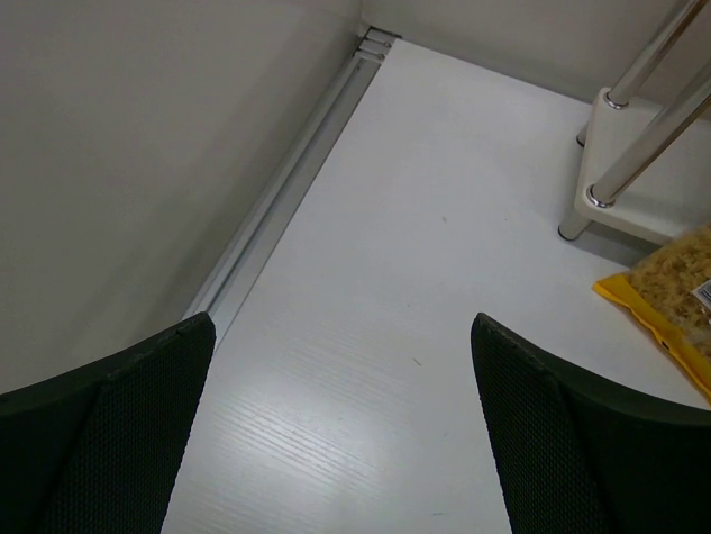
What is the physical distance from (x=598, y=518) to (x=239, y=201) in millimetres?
467

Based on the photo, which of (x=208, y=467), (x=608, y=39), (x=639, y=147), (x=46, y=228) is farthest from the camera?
(x=608, y=39)

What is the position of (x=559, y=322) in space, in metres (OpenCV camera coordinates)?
(0.210, 0.057, 0.450)

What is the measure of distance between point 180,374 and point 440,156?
47.7 cm

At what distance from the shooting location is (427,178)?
1.719ft

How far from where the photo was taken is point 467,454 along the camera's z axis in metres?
0.380

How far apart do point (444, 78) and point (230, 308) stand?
0.432 metres

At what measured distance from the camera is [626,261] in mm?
494

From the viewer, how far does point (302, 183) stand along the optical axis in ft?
1.658

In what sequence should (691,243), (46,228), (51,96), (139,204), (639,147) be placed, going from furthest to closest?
(691,243) > (639,147) > (139,204) > (46,228) > (51,96)

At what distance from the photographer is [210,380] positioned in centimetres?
38.9

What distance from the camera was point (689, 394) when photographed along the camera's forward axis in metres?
0.426

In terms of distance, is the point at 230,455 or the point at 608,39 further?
the point at 608,39

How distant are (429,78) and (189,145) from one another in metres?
0.382

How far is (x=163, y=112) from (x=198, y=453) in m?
0.267

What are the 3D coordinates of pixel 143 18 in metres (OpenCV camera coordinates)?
(-0.127, -0.148, 0.262)

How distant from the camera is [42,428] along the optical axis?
0.069 meters

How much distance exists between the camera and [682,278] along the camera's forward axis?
411mm

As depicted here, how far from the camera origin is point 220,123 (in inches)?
15.56

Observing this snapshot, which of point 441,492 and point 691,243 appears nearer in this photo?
point 441,492

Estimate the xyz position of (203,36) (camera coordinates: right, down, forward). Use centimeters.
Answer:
(-11.1, -16.9, 32.3)

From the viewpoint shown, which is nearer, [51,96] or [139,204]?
[51,96]

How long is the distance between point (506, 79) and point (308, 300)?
44.0cm
